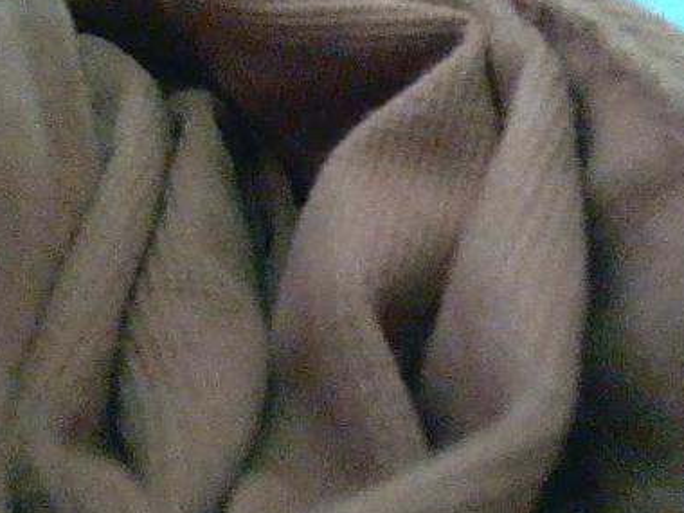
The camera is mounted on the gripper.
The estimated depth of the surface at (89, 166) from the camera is 83 millimetres.
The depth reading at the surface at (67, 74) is 81 millimetres.
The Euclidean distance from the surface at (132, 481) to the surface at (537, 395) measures 39 millimetres.
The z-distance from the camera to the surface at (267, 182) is 99 millimetres.
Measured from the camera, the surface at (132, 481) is 69 millimetres away.
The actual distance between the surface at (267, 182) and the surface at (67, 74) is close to 30 millimetres.
